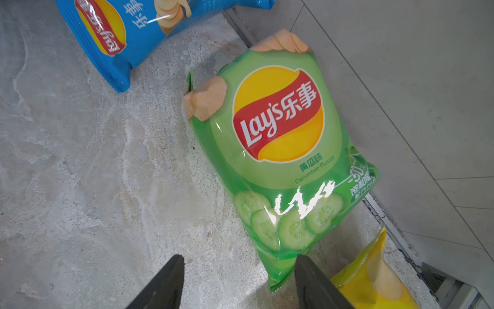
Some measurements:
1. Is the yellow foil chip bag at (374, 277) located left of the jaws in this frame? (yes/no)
no
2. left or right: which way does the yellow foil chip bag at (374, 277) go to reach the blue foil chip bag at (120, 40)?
left
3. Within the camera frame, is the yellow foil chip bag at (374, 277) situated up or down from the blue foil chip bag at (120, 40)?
down
